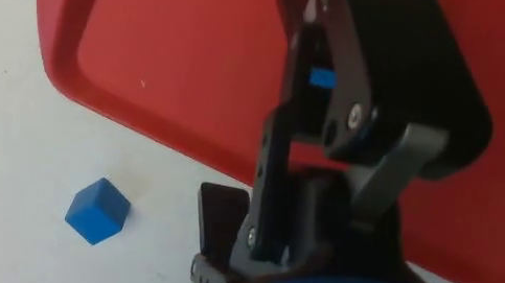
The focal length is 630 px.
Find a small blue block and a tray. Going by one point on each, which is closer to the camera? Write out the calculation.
Small blue block: pixel (97, 211), depth ≈ 41.9 cm
Tray: pixel (191, 37), depth ≈ 36.7 cm
Comparison: 36.7 < 41.9
Closer to the camera: tray
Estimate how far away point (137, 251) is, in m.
0.475
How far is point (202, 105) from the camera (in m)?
0.392
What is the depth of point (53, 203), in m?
0.460
